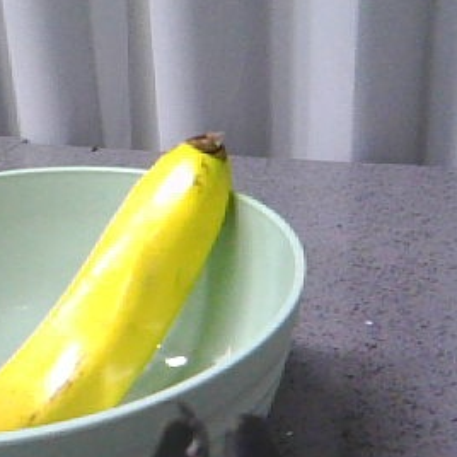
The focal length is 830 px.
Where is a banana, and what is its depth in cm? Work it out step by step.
Position in the image: (74, 369)
Endpoints: (68, 288), (149, 361)
Apparent size = √((149 − 68)² + (361 − 288)²) = 109 px
True size ≈ 4.2 cm
Distance from the camera = focal length × true size ÷ apparent size = 830 × 4.2 ÷ 109 = 32.0 cm
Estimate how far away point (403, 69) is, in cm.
64.0
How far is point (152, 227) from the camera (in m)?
0.320
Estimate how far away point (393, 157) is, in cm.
67.0
